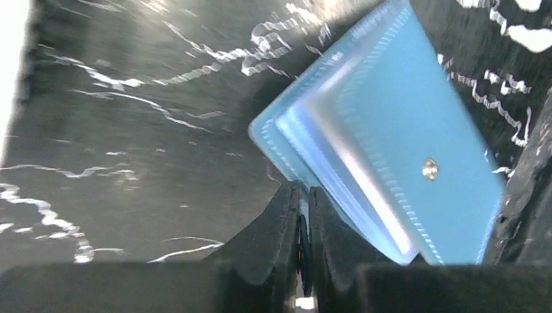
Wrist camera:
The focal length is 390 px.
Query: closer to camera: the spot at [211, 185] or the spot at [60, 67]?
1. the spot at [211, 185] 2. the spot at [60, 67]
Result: 2
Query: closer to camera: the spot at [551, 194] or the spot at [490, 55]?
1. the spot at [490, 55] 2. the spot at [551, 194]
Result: 1
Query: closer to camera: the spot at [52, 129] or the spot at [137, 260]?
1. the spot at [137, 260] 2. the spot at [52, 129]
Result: 2
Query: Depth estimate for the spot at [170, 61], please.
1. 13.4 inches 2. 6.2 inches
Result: 2
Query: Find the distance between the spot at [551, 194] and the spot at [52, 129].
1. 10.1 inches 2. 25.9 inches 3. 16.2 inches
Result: 1
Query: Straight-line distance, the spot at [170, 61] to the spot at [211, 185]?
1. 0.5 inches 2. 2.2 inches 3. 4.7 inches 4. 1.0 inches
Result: 2
